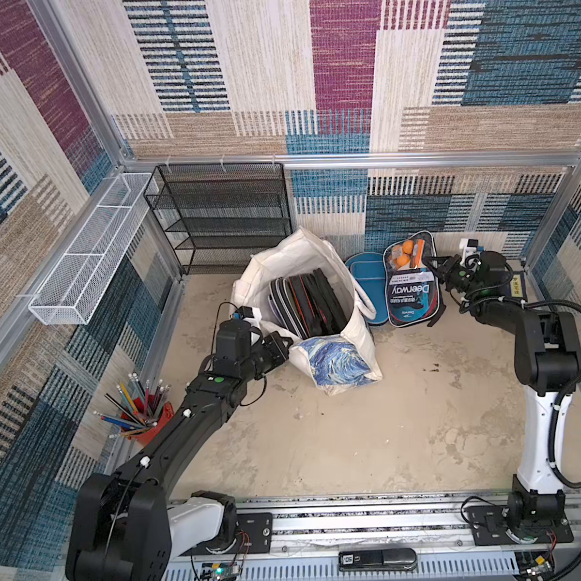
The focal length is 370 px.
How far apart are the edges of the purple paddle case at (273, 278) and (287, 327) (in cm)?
14.3
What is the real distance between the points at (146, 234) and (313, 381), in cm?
68.3
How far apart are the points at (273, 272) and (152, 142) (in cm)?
44.0
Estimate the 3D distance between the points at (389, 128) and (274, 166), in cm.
30.4
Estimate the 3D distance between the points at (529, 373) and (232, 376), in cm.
51.3
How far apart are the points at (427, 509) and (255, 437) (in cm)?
41.8
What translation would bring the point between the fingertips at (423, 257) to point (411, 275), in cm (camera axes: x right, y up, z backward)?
-3.3, -5.0, -0.3
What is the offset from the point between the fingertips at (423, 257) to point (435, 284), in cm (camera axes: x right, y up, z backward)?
1.8, -7.8, 5.0
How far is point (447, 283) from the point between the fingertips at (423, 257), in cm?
10.5
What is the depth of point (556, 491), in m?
0.654
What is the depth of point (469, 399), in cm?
93.7
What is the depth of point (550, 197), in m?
1.083
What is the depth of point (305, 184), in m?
1.036
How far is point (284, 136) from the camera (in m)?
0.920
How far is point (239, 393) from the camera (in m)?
0.631
